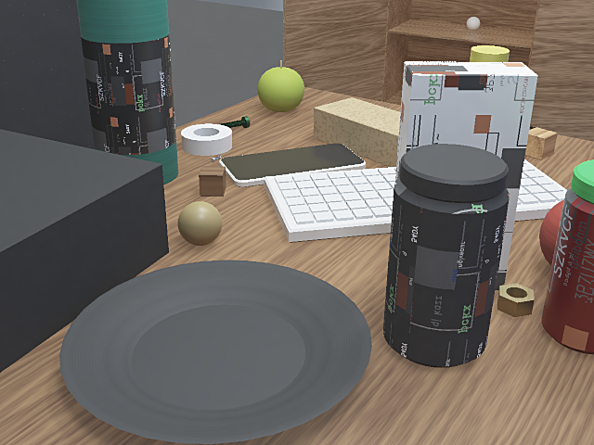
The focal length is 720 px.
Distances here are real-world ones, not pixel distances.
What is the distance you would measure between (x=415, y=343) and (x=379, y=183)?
0.935 ft

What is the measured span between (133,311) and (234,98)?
336.4cm

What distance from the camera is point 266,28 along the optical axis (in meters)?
5.480

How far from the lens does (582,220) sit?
18.79 inches

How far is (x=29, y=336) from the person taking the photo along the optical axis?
19.96 inches

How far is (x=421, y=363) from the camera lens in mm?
497

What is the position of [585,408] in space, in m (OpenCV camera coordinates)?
(0.185, 0.119, 0.464)

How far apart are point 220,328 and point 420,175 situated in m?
0.191

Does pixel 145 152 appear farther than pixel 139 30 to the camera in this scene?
Yes

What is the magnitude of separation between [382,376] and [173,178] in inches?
15.30

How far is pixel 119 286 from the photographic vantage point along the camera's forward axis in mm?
556

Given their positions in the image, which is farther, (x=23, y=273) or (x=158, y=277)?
(x=158, y=277)

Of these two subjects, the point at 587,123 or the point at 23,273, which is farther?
the point at 587,123

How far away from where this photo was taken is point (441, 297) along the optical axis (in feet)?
1.537

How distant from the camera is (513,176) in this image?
547 millimetres

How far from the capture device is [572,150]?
888mm

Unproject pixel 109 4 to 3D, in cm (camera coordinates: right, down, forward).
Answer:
(-17.7, -20.6, 68.2)
